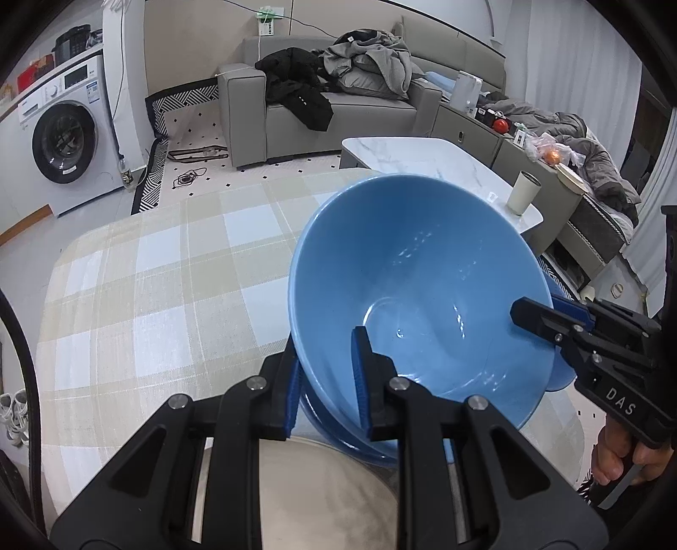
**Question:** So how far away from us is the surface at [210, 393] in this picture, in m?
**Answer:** Looks like 0.276 meters.

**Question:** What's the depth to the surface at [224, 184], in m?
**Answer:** That's 1.596 meters.

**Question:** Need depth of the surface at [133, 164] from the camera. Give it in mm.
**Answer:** It's about 1488 millimeters away.

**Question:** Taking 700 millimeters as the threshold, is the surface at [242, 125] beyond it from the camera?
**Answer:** yep

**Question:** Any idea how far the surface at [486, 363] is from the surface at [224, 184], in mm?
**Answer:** 1783 millimeters or so.

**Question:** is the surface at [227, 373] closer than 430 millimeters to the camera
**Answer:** yep

